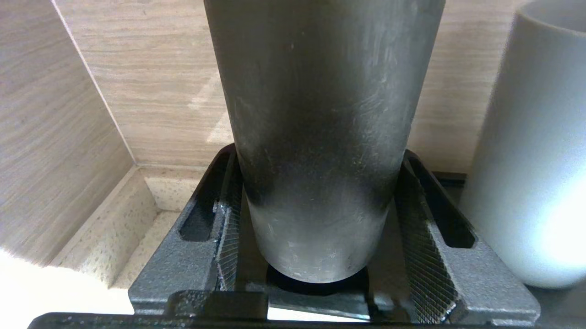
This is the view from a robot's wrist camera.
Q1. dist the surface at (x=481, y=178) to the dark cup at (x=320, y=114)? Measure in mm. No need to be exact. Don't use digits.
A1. One hundred two millimetres

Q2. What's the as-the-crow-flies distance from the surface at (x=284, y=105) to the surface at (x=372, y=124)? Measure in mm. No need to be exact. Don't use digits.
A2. Twenty-eight millimetres

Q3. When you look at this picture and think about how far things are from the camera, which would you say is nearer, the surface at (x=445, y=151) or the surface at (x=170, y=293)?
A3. The surface at (x=170, y=293)

